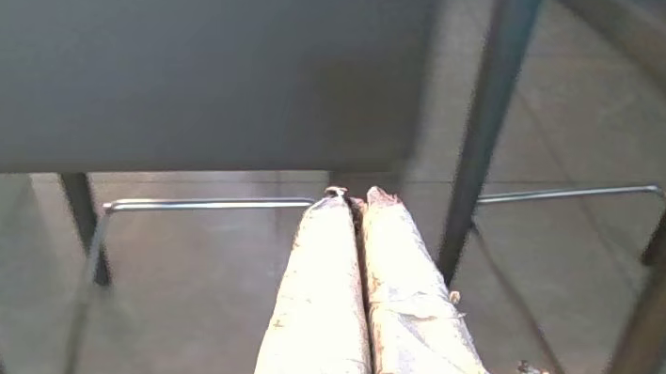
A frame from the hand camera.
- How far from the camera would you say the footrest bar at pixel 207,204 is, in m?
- The footrest bar at pixel 207,204 sits about 1.194 m away.
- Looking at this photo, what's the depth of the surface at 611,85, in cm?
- It's about 163.4 cm away.
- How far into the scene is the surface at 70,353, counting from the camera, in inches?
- Somewhere near 28.8 in.
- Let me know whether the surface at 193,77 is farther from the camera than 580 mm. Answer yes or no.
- No
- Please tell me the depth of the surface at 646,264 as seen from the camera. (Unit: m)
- Close to 1.102 m.
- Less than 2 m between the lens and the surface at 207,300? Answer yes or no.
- Yes
